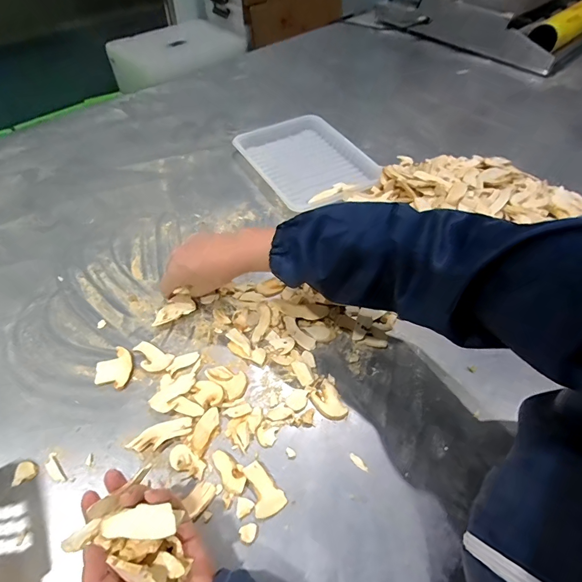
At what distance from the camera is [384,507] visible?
364 mm

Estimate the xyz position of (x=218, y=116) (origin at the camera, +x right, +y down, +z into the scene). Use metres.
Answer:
(-0.166, -0.401, 0.848)

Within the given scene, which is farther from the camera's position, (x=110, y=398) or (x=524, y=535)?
(x=110, y=398)

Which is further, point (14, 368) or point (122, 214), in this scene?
point (122, 214)

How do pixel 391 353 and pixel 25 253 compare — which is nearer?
pixel 391 353

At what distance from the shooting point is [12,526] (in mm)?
347

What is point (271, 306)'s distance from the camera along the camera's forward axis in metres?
0.494

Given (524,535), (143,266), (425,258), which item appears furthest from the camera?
(143,266)

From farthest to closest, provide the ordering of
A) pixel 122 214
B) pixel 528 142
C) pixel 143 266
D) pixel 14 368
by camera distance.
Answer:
pixel 528 142
pixel 122 214
pixel 143 266
pixel 14 368

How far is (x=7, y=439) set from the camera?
0.394 meters

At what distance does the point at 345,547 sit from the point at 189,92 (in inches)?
37.40

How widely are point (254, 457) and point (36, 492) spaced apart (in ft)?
0.710

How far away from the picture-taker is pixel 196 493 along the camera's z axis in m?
0.363

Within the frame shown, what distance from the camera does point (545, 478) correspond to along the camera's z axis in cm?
23.2

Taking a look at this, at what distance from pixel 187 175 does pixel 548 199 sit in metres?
0.637

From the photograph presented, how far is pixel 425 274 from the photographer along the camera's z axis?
1.062 feet

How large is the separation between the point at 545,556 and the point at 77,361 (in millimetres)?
474

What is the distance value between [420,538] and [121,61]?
279.9cm

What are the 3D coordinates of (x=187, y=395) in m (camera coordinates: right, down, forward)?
(-0.118, 0.119, 0.422)

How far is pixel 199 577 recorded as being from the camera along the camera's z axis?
0.287 meters

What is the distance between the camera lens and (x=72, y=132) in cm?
76.0

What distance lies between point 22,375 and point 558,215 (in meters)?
0.824

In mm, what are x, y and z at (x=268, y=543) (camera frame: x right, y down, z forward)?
(-21, 234, 343)
